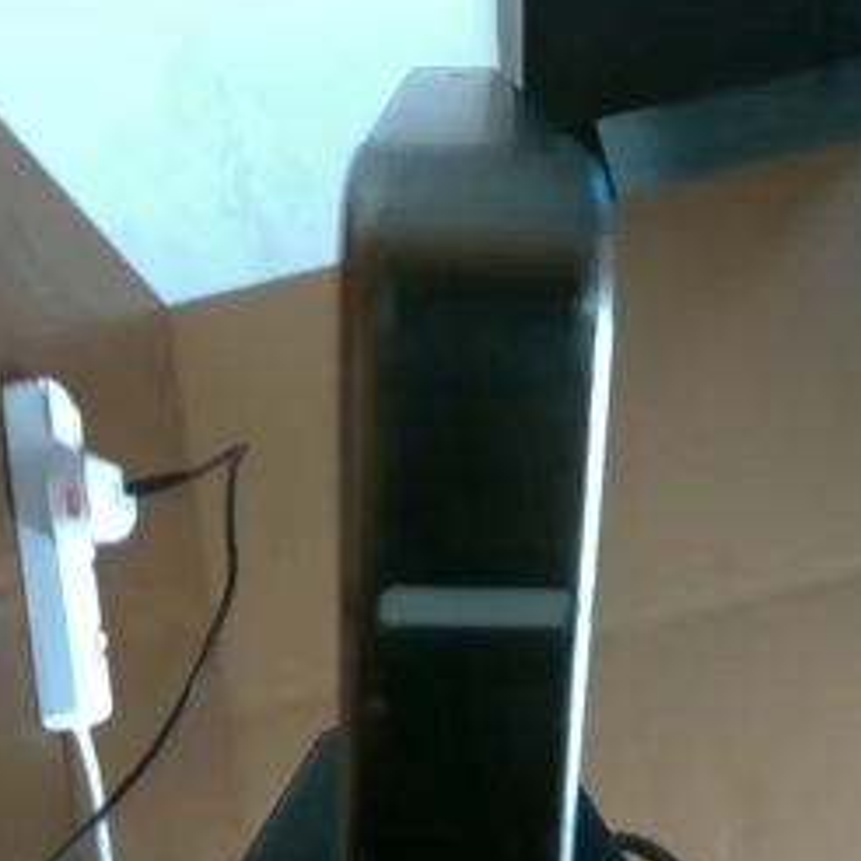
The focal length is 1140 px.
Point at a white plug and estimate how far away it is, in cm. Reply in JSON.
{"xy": [71, 502], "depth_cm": 65.1}
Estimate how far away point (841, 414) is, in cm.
106.1
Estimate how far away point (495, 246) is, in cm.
5.6
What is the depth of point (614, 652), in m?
1.034
